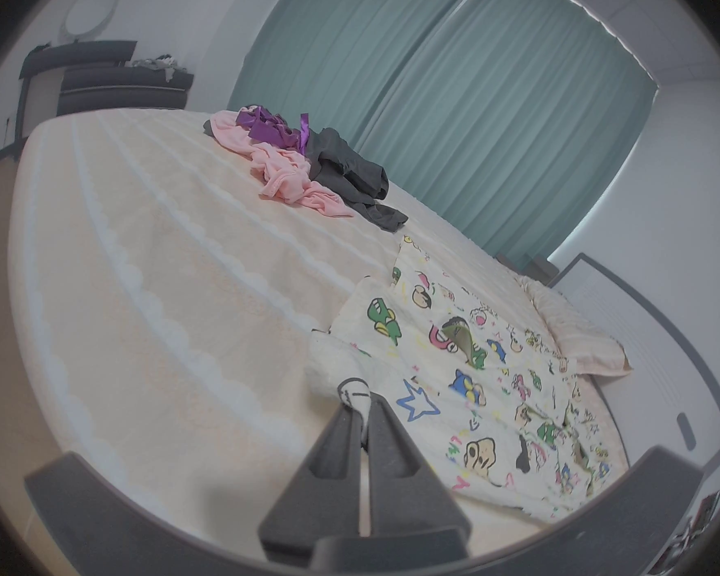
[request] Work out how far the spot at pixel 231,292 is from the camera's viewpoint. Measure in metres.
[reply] 0.148 m from the camera.
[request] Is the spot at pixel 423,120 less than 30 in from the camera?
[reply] no
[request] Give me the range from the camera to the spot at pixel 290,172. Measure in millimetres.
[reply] It's roughly 288 mm from the lens.
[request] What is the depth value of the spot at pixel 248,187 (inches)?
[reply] The spot at pixel 248,187 sits about 11.1 in away.
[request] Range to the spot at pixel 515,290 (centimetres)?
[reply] Approximately 80.5 cm.
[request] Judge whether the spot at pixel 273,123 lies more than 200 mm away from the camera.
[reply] yes
